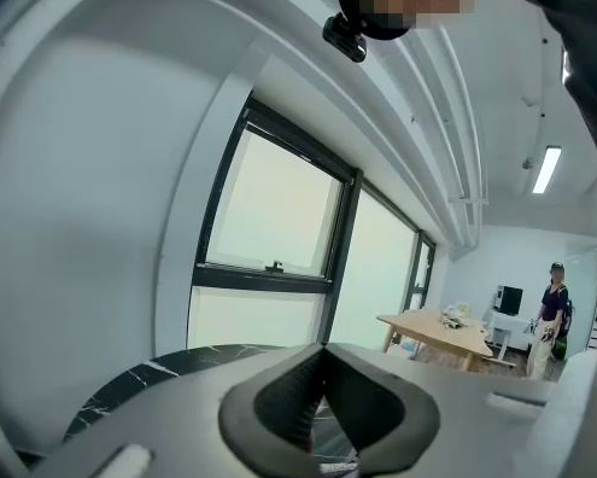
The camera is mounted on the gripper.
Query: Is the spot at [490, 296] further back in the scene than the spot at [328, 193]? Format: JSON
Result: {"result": true}
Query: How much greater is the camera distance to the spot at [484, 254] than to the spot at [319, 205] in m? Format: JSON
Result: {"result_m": 1.21}
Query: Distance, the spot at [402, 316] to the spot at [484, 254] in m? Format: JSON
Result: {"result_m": 2.98}
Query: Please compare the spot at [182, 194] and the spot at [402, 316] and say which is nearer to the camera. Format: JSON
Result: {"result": "spot at [182, 194]"}
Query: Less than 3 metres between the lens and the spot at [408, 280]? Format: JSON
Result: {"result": true}
